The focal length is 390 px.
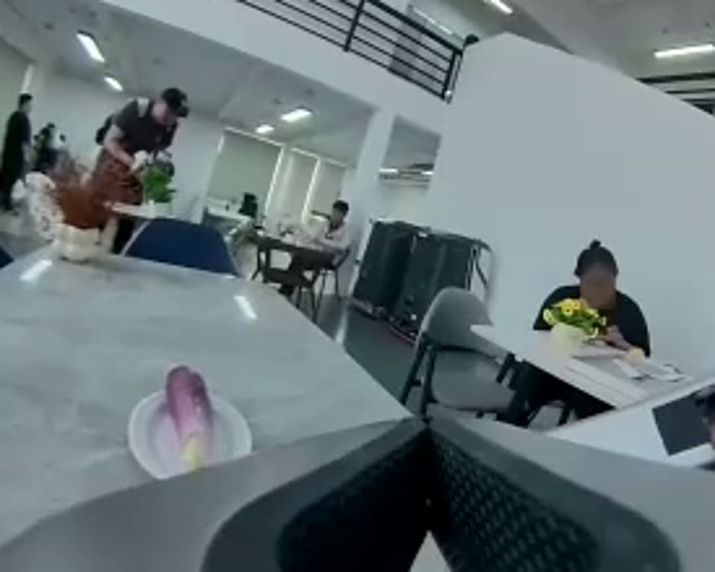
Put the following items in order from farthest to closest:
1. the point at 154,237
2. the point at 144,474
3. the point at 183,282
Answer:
1. the point at 154,237
2. the point at 183,282
3. the point at 144,474

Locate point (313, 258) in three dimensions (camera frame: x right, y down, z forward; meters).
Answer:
(-0.403, -0.243, 3.587)

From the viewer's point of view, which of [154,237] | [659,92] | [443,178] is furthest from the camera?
[443,178]

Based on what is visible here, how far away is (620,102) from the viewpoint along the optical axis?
2.616 meters

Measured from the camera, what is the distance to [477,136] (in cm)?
412.1

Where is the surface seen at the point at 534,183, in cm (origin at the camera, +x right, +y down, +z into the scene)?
(165.6, -95.2, 336.8)

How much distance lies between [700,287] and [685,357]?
497mm

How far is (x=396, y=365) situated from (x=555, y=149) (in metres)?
2.404

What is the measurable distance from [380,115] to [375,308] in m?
2.312

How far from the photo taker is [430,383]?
152.3 cm

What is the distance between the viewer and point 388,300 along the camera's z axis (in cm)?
400.6

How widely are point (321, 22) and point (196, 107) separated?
4070 millimetres

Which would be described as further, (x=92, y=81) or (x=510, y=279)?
(x=92, y=81)

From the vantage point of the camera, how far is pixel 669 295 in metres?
2.255

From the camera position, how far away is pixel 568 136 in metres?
3.066

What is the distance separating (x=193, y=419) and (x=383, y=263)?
12.249ft

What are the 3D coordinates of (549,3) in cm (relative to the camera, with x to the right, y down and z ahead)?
(310.7, -468.5, 502.2)

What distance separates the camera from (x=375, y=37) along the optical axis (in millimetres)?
4355

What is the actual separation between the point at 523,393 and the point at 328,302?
10.815ft

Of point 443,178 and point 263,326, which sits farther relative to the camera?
point 443,178

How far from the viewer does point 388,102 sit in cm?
443.9

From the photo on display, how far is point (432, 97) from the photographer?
4660mm

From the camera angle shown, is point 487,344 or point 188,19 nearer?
point 487,344
